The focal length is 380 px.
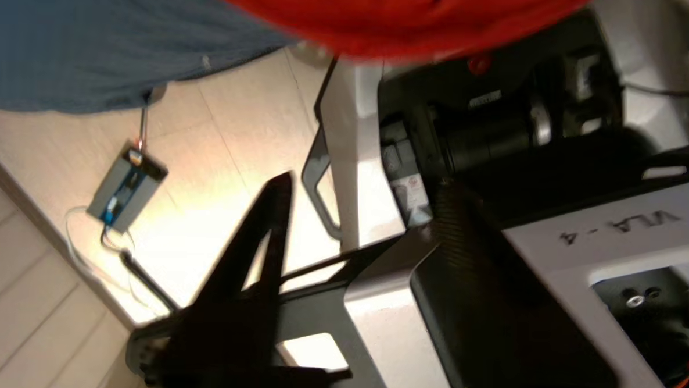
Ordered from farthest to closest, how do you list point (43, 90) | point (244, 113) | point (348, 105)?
1. point (244, 113)
2. point (348, 105)
3. point (43, 90)

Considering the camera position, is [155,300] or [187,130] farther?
[155,300]

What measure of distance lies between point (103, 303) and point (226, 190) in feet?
1.914

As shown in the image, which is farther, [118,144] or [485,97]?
[118,144]

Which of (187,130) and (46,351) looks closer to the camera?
(187,130)

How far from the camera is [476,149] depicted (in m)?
0.541

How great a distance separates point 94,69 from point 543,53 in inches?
19.09

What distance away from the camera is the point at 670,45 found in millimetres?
457

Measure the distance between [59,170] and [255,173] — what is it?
45.2cm

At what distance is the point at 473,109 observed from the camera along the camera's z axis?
533mm

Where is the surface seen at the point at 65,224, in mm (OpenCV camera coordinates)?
(-708, 78, 945)

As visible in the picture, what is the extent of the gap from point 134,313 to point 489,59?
115.7 centimetres

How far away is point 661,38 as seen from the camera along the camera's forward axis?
452 mm

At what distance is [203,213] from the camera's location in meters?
0.913

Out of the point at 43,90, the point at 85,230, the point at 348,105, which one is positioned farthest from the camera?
the point at 85,230

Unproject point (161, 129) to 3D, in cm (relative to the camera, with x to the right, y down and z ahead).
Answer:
(-38.2, -13.5, 79.1)

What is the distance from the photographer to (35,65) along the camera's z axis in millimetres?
226

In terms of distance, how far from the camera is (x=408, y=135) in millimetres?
534

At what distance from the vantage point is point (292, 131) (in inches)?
31.09

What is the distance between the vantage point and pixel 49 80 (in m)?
0.241

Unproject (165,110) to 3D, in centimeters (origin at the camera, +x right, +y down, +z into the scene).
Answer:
(-36.3, -16.9, 76.9)

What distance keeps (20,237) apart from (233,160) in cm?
60.3

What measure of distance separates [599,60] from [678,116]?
0.381 feet
